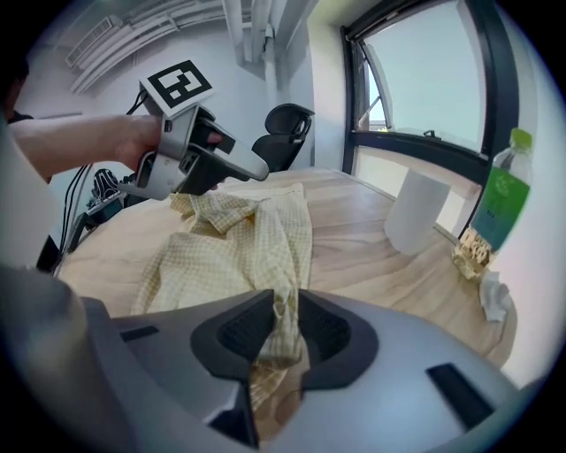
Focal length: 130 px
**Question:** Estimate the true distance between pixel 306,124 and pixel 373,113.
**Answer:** ~66.9 cm

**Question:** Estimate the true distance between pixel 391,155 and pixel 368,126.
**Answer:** ~39.0 cm

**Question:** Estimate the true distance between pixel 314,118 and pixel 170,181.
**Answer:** ~94.8 cm

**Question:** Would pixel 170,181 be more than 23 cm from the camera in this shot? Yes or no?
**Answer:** no

